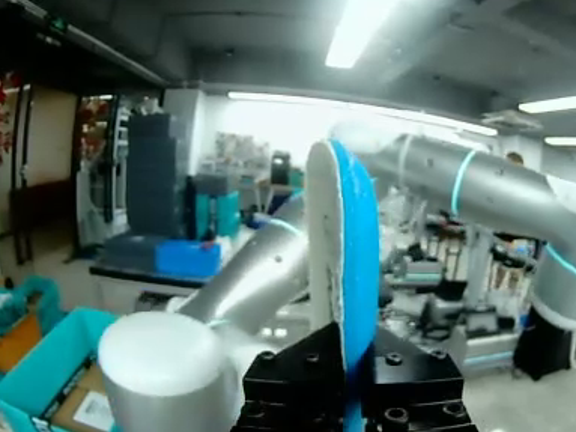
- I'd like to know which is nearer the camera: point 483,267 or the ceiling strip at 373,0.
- the ceiling strip at 373,0
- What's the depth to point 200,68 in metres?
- 5.19 m
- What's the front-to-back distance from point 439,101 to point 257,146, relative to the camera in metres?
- 0.90 m
